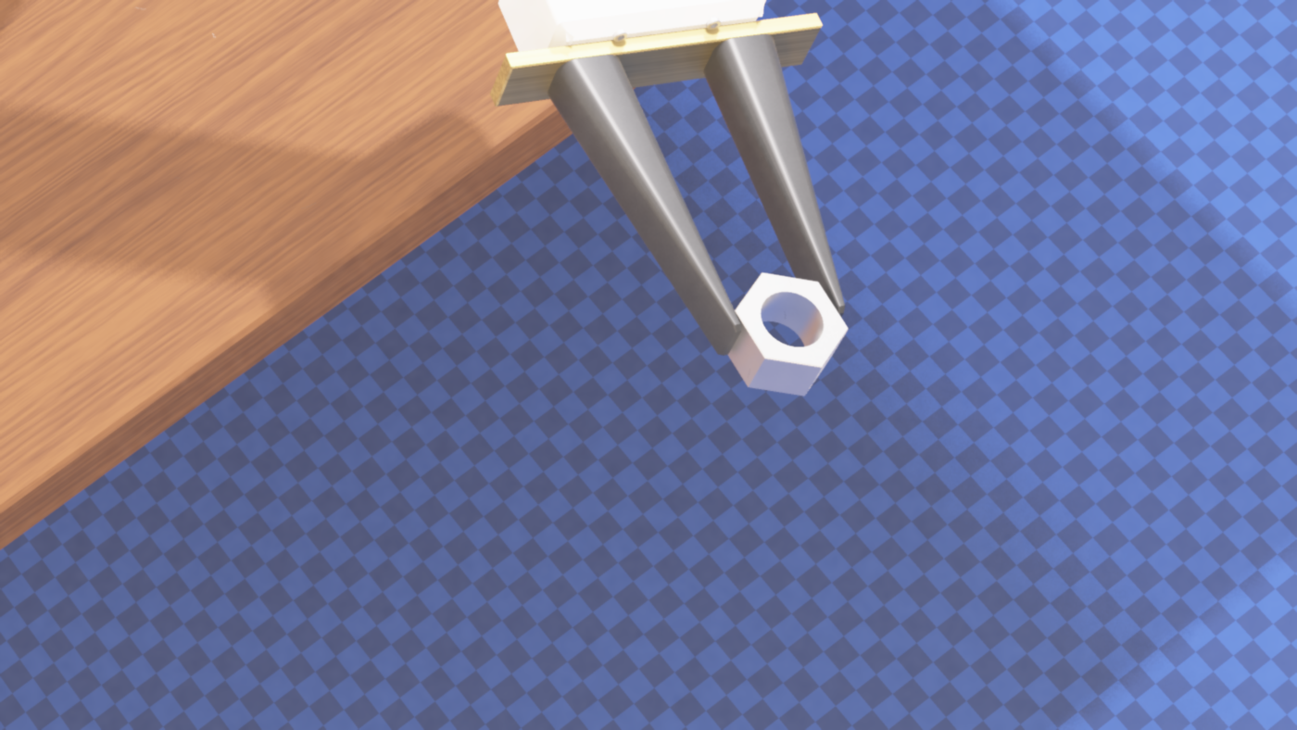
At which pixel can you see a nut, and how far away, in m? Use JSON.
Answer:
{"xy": [797, 313], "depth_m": 0.967}

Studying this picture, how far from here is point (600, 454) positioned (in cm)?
185.9

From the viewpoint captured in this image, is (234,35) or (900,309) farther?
(900,309)

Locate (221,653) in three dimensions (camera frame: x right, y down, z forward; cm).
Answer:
(-25.4, 17.2, 183.6)

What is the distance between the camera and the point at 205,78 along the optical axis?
1.252 meters

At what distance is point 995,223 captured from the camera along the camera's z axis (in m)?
1.891

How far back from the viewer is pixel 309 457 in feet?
6.165

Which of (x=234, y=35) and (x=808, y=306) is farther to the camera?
(x=234, y=35)

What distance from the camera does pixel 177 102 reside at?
1249 mm

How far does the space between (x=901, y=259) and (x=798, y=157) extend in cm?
90.6

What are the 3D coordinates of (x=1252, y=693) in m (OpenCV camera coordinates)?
(0.344, 0.187, 1.758)

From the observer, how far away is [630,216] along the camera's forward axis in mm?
976

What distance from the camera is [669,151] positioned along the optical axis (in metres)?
1.934

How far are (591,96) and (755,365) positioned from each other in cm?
10.3

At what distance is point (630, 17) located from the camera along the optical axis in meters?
0.992

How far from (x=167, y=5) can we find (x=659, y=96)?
2.341 feet

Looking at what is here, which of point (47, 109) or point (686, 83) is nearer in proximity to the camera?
point (47, 109)

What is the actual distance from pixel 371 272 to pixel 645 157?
287mm
